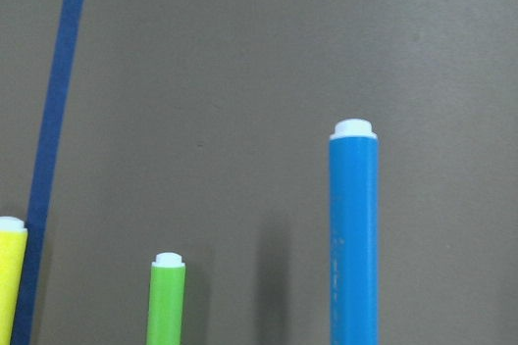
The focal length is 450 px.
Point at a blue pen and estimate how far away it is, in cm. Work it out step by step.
Pixel: (354, 141)
Edge pixels: (331, 284), (376, 284)
Apparent span = 376 − 331 = 45 px
Actual span ≈ 1.4 cm
Depth = focal length × actual span / apparent span = 450 × 1.4 / 45 = 14.0 cm
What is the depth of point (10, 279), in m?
0.215
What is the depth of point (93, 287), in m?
0.224
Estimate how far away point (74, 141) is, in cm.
22.7
